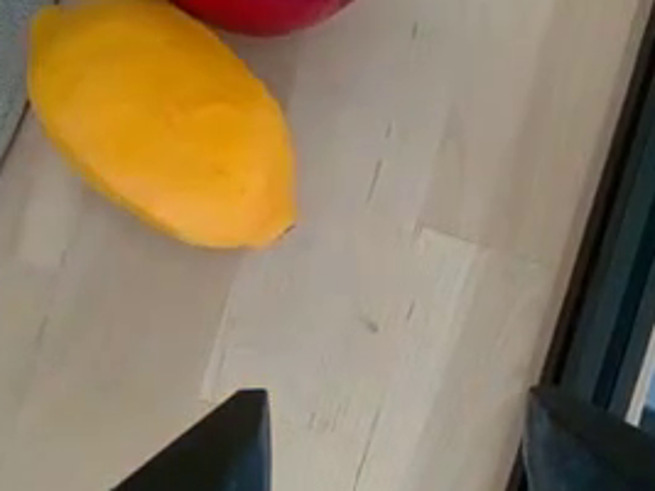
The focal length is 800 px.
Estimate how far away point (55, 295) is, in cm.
22.5
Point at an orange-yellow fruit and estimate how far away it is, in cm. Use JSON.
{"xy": [155, 109], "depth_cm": 18.7}
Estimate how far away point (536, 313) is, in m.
0.249
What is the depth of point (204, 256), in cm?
23.1
